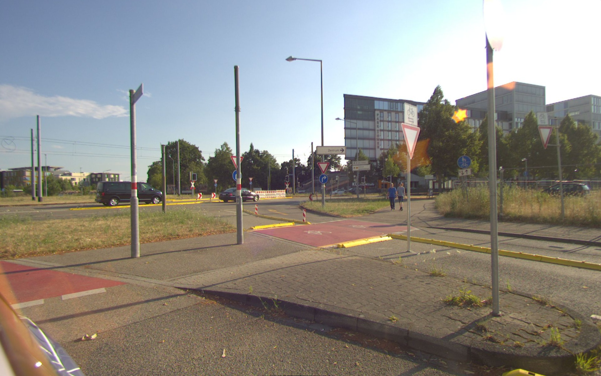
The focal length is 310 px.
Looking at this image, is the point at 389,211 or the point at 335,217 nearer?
the point at 335,217

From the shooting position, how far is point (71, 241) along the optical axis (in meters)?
8.38

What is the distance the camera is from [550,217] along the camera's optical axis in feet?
35.9

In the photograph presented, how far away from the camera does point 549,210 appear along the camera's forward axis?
449 inches

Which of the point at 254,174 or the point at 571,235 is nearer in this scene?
the point at 571,235

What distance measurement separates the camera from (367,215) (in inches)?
682

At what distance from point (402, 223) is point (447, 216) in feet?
9.35

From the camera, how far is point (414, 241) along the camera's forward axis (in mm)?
8181

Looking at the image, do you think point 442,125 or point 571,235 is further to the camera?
point 442,125

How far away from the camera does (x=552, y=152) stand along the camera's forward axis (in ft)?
155

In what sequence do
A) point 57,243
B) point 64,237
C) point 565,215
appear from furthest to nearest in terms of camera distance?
1. point 565,215
2. point 64,237
3. point 57,243

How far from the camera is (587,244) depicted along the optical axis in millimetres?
7639

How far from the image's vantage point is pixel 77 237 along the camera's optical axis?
29.6 feet

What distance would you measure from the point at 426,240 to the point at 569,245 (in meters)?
3.24

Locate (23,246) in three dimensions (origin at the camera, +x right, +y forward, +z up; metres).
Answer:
(-6.68, 7.65, -1.42)

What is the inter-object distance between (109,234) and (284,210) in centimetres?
1286

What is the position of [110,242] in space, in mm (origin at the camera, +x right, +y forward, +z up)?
(-4955, 8371, -1436)

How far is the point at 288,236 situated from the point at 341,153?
12189mm

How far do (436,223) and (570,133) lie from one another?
57692 millimetres

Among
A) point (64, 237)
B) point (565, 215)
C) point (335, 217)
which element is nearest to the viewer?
point (64, 237)

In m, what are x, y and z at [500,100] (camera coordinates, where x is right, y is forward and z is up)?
(2.00, 3.06, 0.82)

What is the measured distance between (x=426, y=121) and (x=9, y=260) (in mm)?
43641

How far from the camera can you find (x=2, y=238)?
29.1 ft
